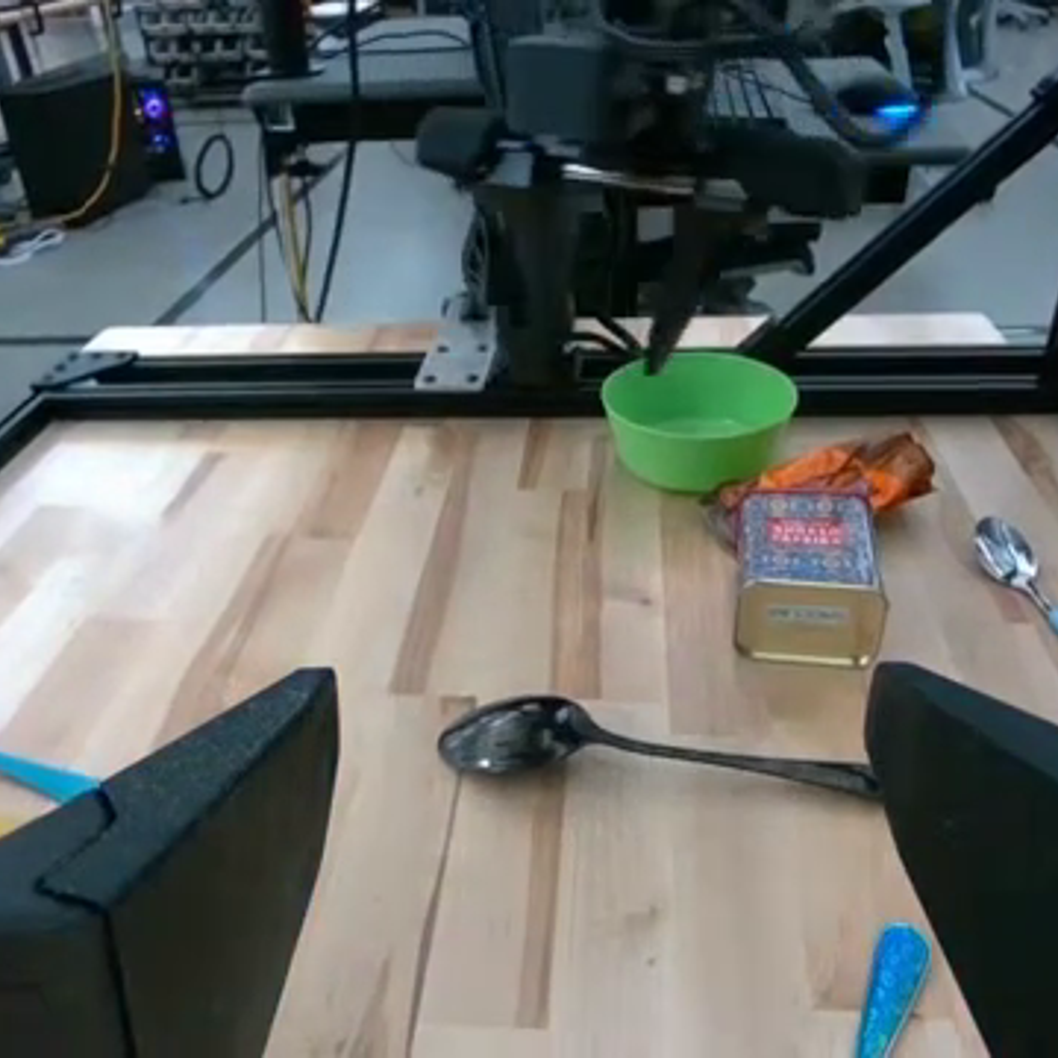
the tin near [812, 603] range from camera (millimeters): 428
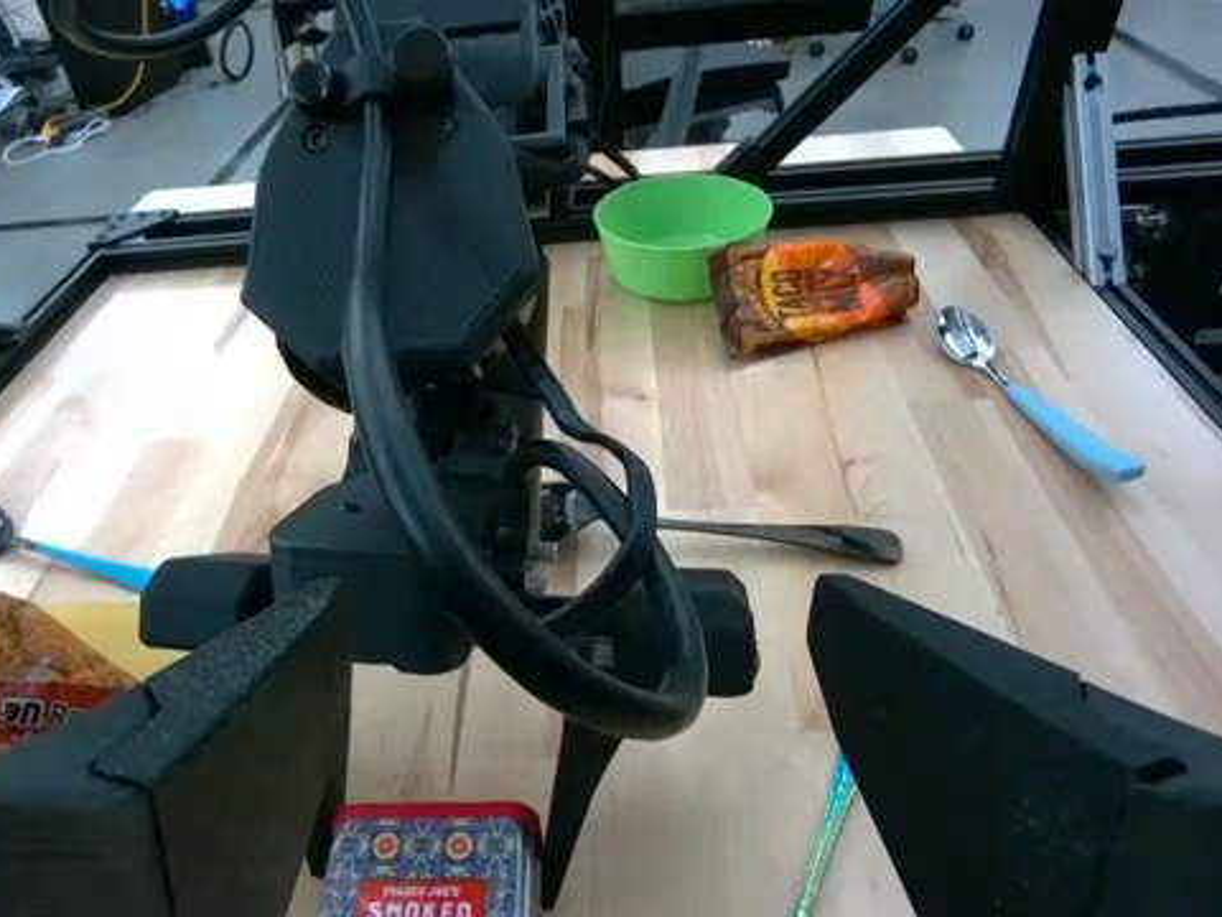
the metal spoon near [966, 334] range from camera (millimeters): 470
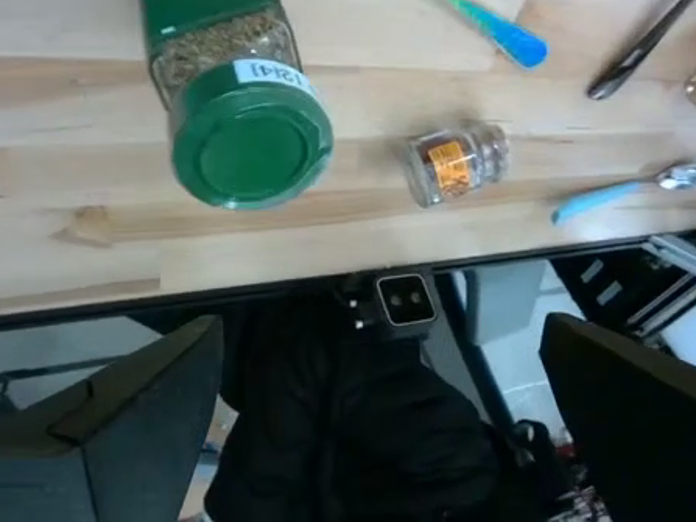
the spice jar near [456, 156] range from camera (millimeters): 287
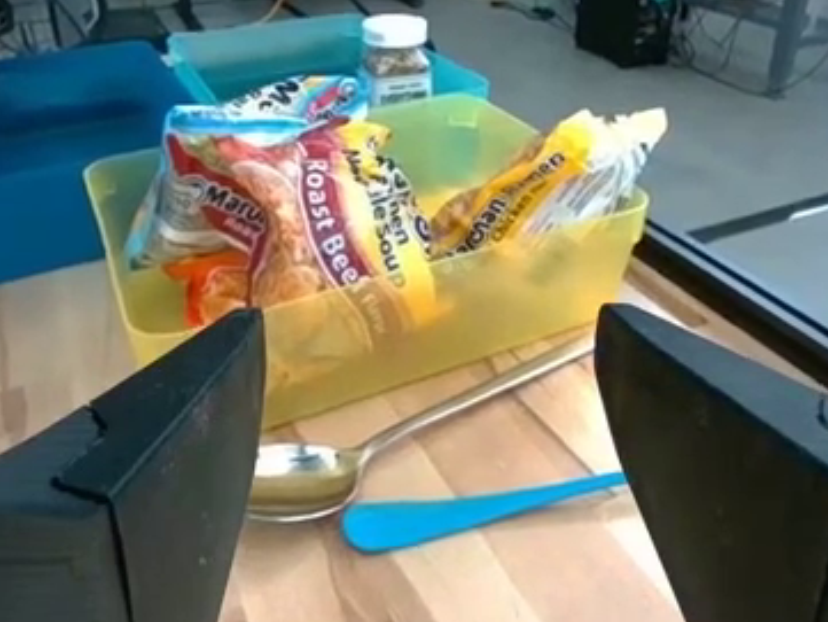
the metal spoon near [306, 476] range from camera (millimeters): 283
